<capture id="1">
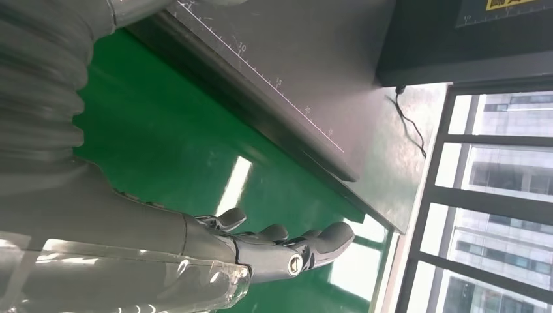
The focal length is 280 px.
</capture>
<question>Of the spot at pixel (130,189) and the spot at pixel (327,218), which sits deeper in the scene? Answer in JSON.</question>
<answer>{"answer": "spot at pixel (327,218)"}</answer>
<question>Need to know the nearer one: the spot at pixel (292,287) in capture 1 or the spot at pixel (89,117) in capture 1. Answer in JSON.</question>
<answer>{"answer": "spot at pixel (89,117) in capture 1"}</answer>
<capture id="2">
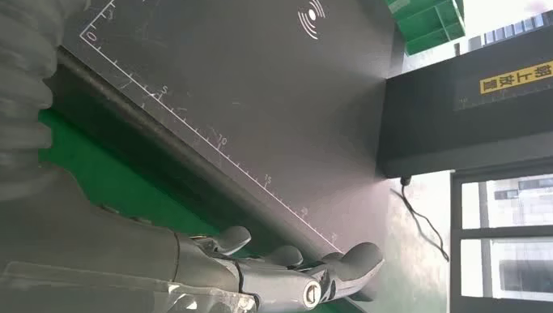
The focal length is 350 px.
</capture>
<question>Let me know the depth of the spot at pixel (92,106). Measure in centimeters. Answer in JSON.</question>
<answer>{"answer_cm": 19.3}</answer>
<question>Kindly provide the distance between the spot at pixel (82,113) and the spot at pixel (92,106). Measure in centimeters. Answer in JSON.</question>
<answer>{"answer_cm": 1.7}</answer>
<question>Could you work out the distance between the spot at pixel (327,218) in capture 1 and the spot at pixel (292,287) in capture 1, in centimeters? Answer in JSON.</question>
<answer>{"answer_cm": 12.2}</answer>
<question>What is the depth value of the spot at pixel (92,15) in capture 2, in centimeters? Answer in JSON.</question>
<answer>{"answer_cm": 18.2}</answer>
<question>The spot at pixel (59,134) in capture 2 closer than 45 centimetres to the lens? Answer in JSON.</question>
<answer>{"answer": true}</answer>
